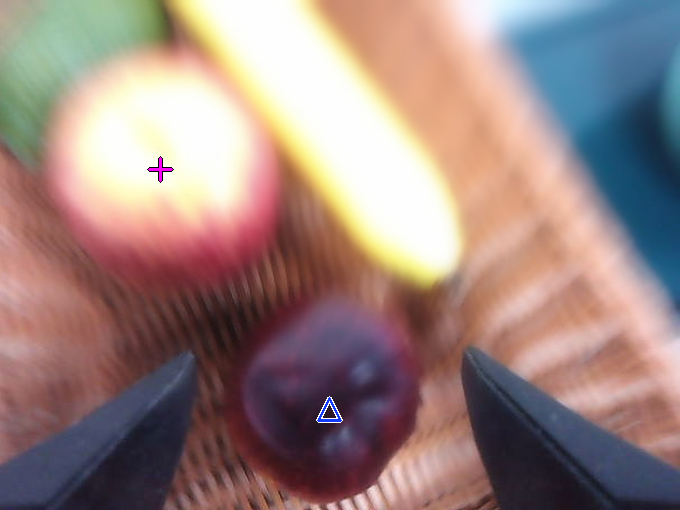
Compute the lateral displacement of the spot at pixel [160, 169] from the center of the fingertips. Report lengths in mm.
Left: 51 mm.

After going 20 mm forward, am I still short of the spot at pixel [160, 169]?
Yes.

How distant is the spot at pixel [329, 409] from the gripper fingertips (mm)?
Roughly 20 mm.

